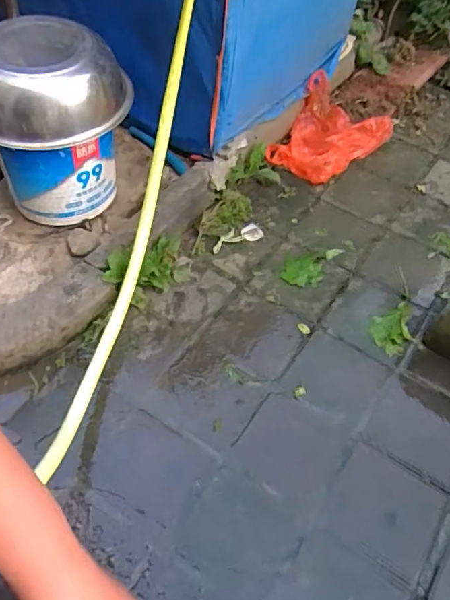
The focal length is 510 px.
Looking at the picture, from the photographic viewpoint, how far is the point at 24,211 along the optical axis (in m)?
1.130

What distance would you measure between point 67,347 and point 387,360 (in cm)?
66.3

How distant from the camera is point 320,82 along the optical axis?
151.4 centimetres

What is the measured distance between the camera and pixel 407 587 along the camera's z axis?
84.3 centimetres

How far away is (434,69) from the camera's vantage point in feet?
6.044

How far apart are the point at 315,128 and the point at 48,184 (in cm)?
84.2

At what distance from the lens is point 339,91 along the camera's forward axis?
1.632m

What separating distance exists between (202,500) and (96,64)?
0.814m

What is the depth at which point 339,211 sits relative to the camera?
134.2 centimetres

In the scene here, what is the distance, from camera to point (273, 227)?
50.29 inches

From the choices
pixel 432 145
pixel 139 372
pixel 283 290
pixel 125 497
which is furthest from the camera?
pixel 432 145

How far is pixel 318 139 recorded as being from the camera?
1.470m

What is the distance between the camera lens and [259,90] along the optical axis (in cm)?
130.5

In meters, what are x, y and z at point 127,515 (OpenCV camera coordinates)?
(-0.168, 0.369, 0.867)

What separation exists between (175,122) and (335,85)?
67.8cm

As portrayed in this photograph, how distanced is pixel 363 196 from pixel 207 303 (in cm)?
54.6

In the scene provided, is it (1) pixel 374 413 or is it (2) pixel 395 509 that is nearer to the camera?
(2) pixel 395 509

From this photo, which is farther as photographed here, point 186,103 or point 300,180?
point 300,180

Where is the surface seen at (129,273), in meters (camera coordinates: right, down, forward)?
(-0.199, -0.055, 1.050)

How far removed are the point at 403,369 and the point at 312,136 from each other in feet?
2.489

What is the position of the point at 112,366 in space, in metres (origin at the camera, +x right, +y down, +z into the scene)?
(-0.227, 0.134, 1.019)

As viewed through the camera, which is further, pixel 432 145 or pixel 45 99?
pixel 432 145

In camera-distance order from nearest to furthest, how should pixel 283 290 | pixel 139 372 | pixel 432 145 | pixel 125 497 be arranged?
pixel 125 497 < pixel 139 372 < pixel 283 290 < pixel 432 145
